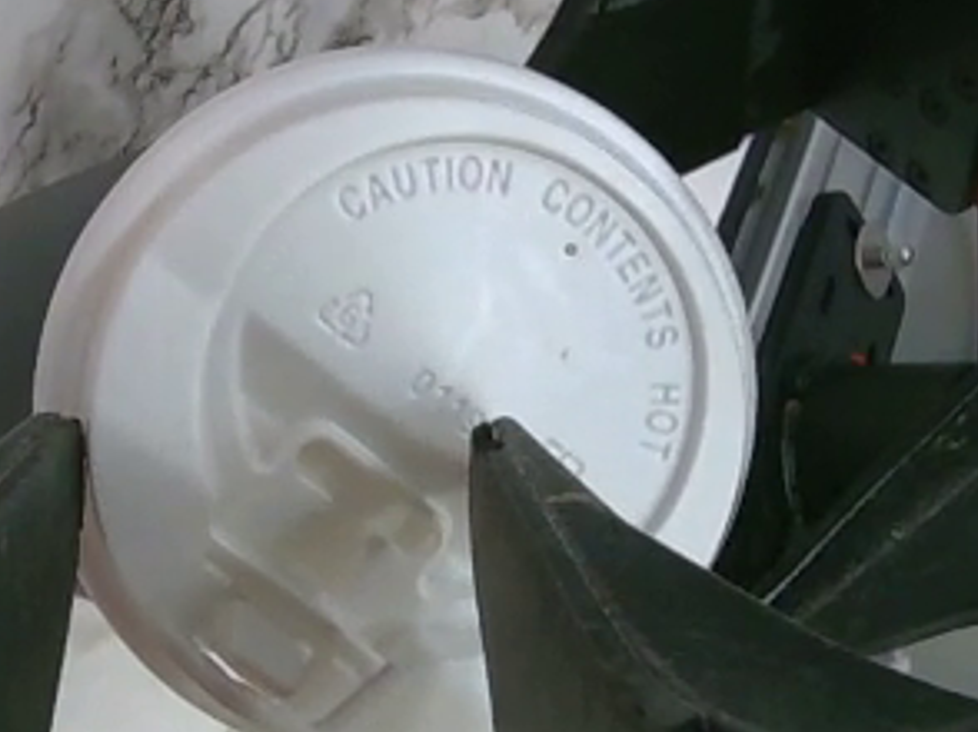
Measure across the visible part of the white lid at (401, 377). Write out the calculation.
Real size ≈ 8.4 cm
Opposite edges: (118, 627), (655, 155)
Size in pixels = √((655 - 118)² + (627 - 155)²) = 715 px
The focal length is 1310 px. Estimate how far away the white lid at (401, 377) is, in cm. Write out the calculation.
Distance from the camera = focal length × real size / size in pixels = 1310 × 8.4 / 715 = 15.4 cm
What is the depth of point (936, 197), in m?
0.22
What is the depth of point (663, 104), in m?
0.23
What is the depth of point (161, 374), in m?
0.15
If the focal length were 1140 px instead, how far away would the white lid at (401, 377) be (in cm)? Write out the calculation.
Distance from the camera = focal length × real size / size in pixels = 1140 × 8.4 / 715 = 13.4 cm
